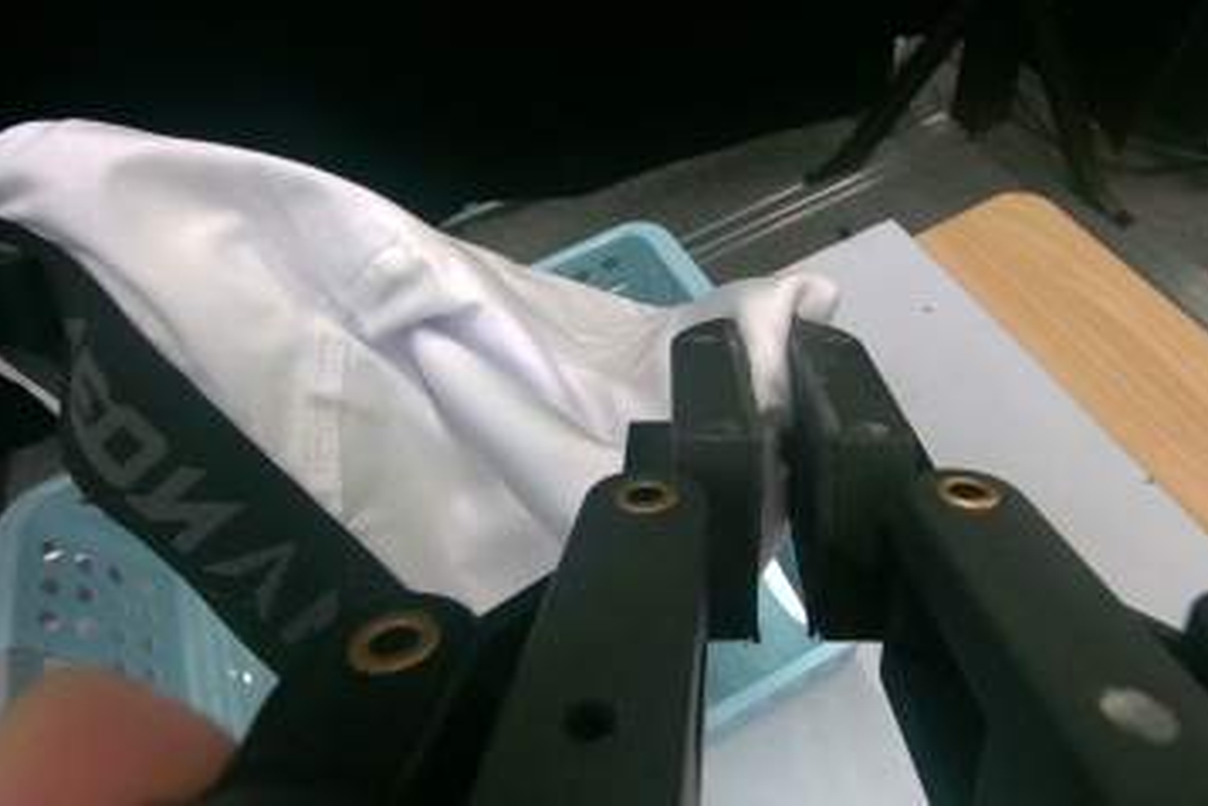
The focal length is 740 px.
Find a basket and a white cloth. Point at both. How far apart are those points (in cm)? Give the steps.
Basket: at (96, 607), depth: about 30.8 cm
White cloth: at (434, 374), depth: about 15.2 cm
Offset in the image plane: about 22.2 cm
Depth offset = 30.8 - 15.2 = 15.6 cm
Straight-line distance = sqrt(offset in the image plane^2 + depth offset^2) = sqrt(22.2^2 + 15.6^2) = 27.1 cm
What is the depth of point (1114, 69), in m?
1.220
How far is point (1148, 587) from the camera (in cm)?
31.3
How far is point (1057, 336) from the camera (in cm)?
40.9
